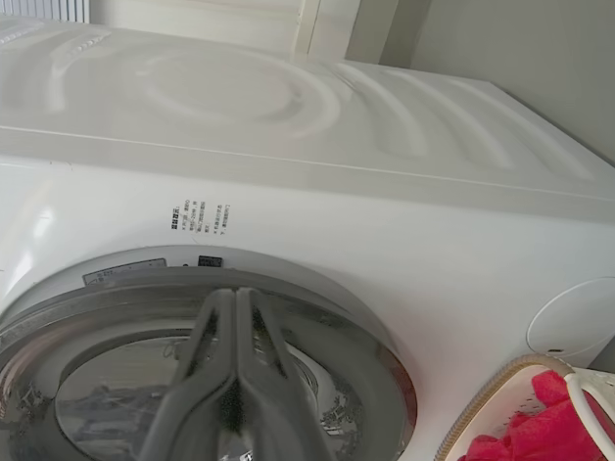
camera to point (477, 275) distance pls
[inches] No need to be exact. Spell it out.
=> Nineteen inches
Point (245, 28): more than 82 inches from the lens or not?
=> No
Give the 3D distance separating point (582, 198) and point (117, 387). [inches] No need to be exact. Spell it out.
=> Nineteen inches
What's the camera depth reading for point (158, 266)? [inches] No need to be exact. Spell it out.
=> Sixteen inches
Estimate the camera's range to point (582, 198). [inches] No need to be exact. Spell it out.
=> Nineteen inches
Let me know whether point (524, 146) is farther from the camera than 9 inches.
=> Yes
What distance is point (246, 100) from the camera at? [inches] No need to be exact. Spell it out.
=> Twenty-two inches
